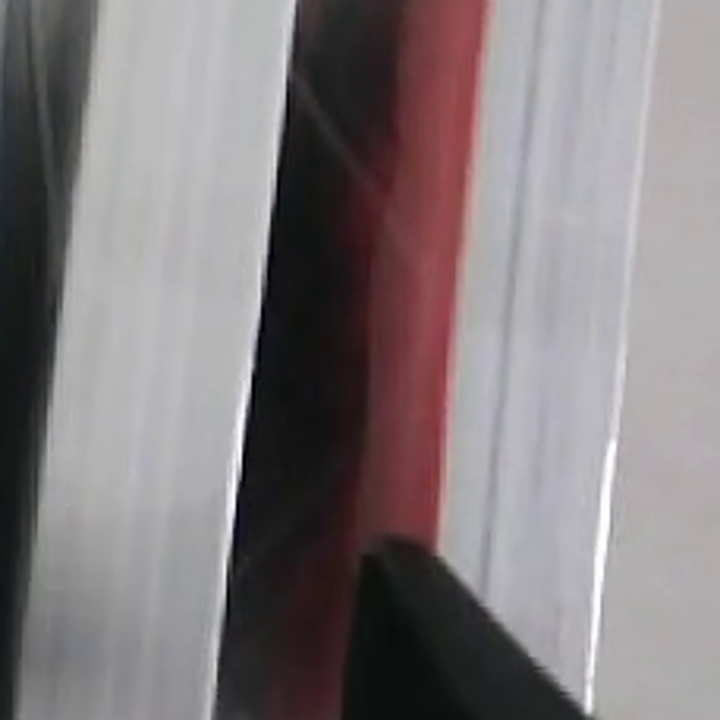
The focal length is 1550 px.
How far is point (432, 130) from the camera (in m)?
0.149
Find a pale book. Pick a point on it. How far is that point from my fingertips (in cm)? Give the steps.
Where the fingertips would meet: at (164, 649), depth ≈ 12.0 cm
Pale book: at (193, 177), depth ≈ 13.6 cm
Ahead = object depth - fingertip depth = 13.6 - 12.0 = 1.6 cm
Right of the fingertips ≈ 0.3 cm
Down from the fingertips ≈ -3.7 cm
Total distance = sqrt(ahead^2 + right^2 + down^2) = sqrt(1.6^2 + 0.3^2 + (-3.7)^2) = 4.0 cm
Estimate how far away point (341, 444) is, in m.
0.162
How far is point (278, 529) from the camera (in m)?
0.179
